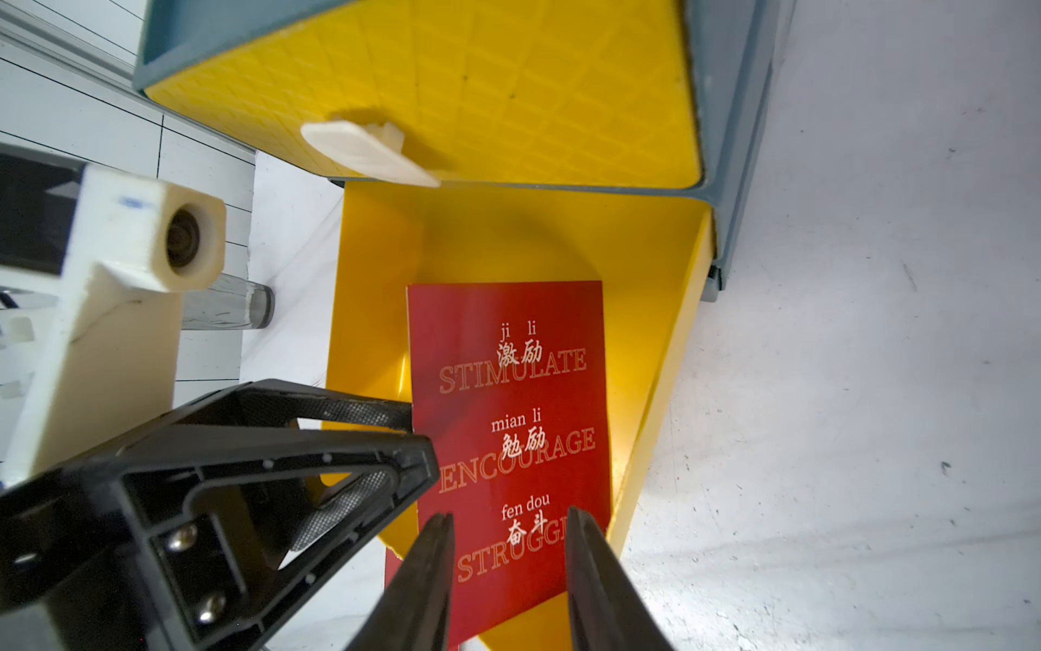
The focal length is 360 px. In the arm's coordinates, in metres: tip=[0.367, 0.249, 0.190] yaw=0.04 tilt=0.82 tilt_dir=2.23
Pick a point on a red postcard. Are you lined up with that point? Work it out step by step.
Red postcard: at (504, 342)
Spot straight below the gripper: (611, 472)
Offset right in the image ≈ -0.026 m
Offset up in the image ≈ 0.053 m
Image right, in the arm's axes = (cos(yaw), sin(yaw)) = (cos(0.04), sin(0.04)) = (0.999, 0.040)
Image up, in the arm's axes = (-sin(yaw), cos(yaw)) = (-0.040, 0.999)
Move = offset right × image right + offset up × image up = -0.026 × (0.999, 0.040) + 0.053 × (-0.040, 0.999) = (-0.028, 0.052) m
Goal = tip + move = (0.367, 0.249) + (-0.028, 0.052) = (0.339, 0.301) m
Distance to move = √((-0.028)² + 0.052²) = 0.059 m
Lined up (within 0.02 m)? 0.059 ≥ 0.02, so no
